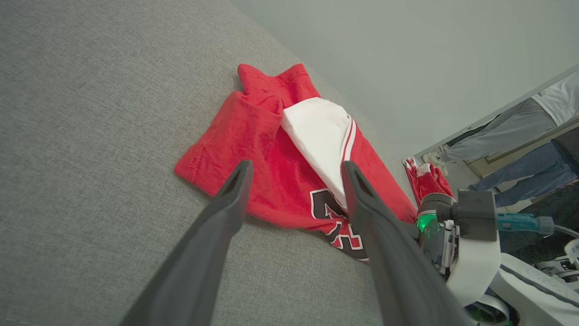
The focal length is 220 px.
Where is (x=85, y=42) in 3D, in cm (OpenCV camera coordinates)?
(-15.9, -8.9, 16.3)

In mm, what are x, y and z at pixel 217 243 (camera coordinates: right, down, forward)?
(-22, 27, 68)

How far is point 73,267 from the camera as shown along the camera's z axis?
12.0 centimetres

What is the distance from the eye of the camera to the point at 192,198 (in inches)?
6.56

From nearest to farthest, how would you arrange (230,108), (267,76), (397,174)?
(230,108) → (267,76) → (397,174)

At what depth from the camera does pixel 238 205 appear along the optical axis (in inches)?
3.20

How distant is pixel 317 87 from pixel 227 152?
0.894ft

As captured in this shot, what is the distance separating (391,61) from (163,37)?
67.3 centimetres

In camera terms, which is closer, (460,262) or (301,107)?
(460,262)

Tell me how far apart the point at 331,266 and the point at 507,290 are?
0.15 meters

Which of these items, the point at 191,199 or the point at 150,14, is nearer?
the point at 191,199

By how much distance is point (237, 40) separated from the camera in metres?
0.30

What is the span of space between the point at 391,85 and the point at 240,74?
2.164 ft

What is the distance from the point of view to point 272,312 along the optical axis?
17.7 centimetres

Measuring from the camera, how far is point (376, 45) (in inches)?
26.23

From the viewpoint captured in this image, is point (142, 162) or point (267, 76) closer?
point (142, 162)

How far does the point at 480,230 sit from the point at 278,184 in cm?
16.4

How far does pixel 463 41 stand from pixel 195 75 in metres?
0.73

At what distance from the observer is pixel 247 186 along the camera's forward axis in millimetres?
93

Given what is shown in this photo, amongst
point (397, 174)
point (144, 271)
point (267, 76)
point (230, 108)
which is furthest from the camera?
point (397, 174)

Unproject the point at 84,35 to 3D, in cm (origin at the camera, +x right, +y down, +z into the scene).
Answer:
(-16.2, -9.7, 16.5)

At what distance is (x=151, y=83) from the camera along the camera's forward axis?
0.18 meters

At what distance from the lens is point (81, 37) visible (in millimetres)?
163
